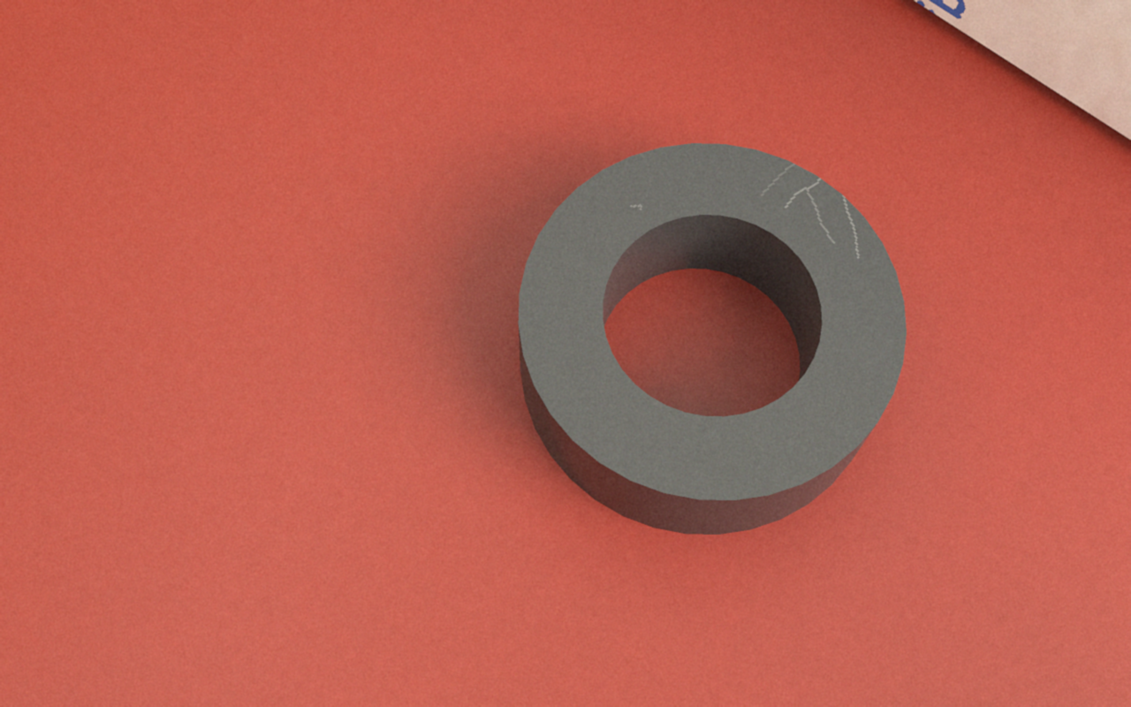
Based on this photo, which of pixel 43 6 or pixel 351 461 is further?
pixel 43 6

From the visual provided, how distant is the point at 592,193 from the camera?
212 mm

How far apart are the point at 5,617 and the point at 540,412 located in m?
0.084

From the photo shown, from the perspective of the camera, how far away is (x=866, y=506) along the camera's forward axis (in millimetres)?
215

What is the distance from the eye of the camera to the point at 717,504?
197mm

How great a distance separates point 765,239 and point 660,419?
0.112 ft

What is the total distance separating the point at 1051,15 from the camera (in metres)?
0.226

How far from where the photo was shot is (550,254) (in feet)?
0.684

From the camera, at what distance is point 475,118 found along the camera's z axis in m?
0.239

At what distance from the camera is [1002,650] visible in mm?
207

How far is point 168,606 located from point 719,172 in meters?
0.104

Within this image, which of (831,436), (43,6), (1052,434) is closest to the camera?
(831,436)

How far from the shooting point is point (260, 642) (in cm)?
20.6

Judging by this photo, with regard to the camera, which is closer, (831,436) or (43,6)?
(831,436)

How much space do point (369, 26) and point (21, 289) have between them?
7.3 cm

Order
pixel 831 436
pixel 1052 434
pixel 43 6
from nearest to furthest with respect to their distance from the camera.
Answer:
pixel 831 436 → pixel 1052 434 → pixel 43 6

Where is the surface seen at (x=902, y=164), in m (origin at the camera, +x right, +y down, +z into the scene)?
(0.057, -0.032, 0.237)

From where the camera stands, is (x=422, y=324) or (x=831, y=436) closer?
(x=831, y=436)

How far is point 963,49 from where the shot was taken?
9.67 inches

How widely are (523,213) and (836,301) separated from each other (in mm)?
55

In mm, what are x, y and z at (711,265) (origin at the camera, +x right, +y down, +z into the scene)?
(24, -14, 227)

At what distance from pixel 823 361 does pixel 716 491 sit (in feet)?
0.083

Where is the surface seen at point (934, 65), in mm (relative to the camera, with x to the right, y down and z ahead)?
(64, -50, 244)
